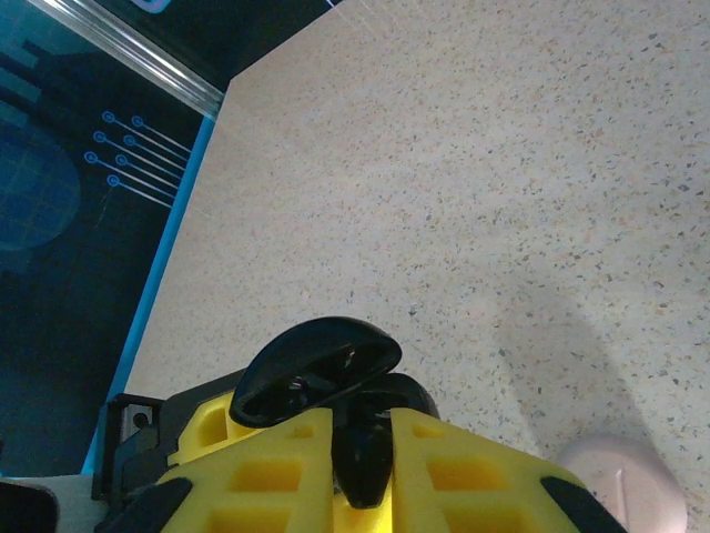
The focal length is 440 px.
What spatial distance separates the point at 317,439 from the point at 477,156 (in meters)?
0.278

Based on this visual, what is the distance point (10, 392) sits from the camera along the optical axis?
1.840 ft

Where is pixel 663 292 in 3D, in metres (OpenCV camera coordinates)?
(0.147, 0.010, 0.205)

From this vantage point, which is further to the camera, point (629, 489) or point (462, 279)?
point (462, 279)

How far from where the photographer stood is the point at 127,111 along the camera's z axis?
27.50 inches

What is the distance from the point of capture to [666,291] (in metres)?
0.204

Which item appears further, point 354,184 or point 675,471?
point 354,184

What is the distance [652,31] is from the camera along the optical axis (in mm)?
256

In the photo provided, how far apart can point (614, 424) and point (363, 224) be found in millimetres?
233

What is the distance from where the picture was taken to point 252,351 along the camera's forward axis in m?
0.414

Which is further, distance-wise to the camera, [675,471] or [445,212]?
[445,212]

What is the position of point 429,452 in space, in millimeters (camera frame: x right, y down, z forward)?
(12, 30, 71)

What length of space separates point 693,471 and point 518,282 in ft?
0.387

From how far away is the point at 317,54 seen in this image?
0.550m

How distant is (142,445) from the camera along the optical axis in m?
0.134

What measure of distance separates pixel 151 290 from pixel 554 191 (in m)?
0.618

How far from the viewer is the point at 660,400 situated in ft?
0.628

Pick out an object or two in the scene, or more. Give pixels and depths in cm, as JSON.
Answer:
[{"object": "black earbud", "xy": [364, 461], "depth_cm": 8.6}, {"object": "open lid", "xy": [322, 361], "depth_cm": 10.8}]
